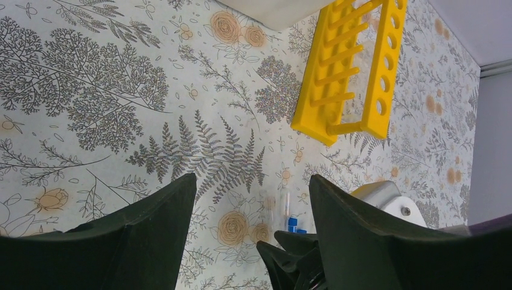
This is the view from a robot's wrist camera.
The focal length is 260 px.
### Lateral alignment with the blue lid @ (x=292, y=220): which direction should the gripper move?
right

### Where is the blue lid vertically in the frame compared to the long yellow holed rack @ (x=329, y=69), up or down?
down

### Are the gripper's fingertips right or left of the long yellow holed rack @ (x=329, y=69) from this viewpoint?
left

